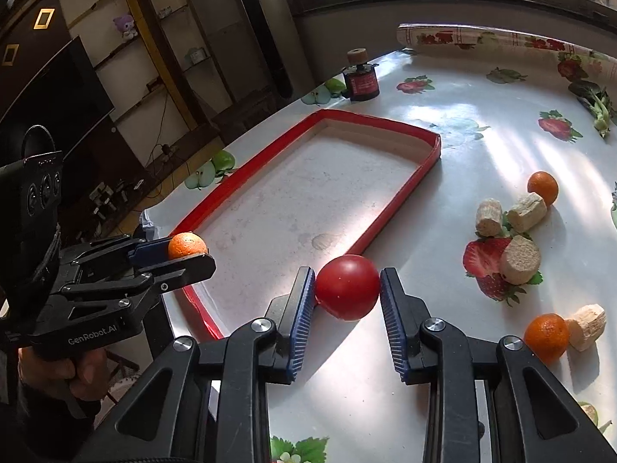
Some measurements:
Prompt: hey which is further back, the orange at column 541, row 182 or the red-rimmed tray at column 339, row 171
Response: red-rimmed tray

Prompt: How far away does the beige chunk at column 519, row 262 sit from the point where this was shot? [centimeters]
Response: 16.2

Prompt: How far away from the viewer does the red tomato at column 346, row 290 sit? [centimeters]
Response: 11.2

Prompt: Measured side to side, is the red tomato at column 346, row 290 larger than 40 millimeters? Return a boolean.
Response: false

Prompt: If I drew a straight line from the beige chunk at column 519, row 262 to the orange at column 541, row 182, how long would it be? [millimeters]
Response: 93

